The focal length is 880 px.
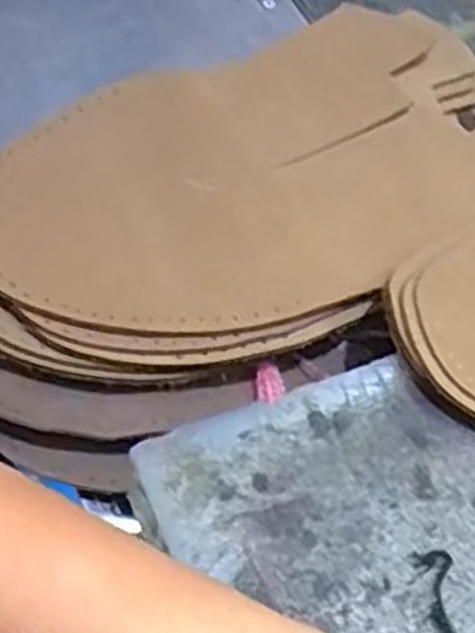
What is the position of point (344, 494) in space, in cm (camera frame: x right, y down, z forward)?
(3.6, 6.0, 30.1)

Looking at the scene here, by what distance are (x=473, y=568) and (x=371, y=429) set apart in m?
0.057

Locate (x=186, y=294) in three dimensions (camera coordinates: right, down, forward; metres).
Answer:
(-0.020, -0.009, 0.347)

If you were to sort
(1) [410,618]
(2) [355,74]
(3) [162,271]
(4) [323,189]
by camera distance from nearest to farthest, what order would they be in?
(1) [410,618] < (3) [162,271] < (4) [323,189] < (2) [355,74]

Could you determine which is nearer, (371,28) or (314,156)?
(314,156)

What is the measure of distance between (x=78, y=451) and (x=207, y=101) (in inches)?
6.99

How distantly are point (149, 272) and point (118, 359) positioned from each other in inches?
1.47

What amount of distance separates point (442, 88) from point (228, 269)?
0.593 feet

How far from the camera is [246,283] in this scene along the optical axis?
35.6cm

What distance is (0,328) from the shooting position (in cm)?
33.1

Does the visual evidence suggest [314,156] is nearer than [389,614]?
No

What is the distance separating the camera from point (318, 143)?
0.413 metres

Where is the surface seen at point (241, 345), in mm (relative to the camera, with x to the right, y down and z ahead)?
(1, 12, 353)

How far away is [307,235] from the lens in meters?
0.372

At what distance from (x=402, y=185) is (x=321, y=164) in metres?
0.037

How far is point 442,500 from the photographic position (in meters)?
0.305

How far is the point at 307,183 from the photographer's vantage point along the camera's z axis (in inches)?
15.49

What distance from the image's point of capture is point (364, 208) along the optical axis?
0.385m

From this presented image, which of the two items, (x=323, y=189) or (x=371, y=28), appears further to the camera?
(x=371, y=28)

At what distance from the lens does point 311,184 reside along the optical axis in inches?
15.44

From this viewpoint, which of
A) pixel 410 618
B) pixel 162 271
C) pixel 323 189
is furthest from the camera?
pixel 323 189

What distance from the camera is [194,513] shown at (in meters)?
0.290

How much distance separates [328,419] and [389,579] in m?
0.060
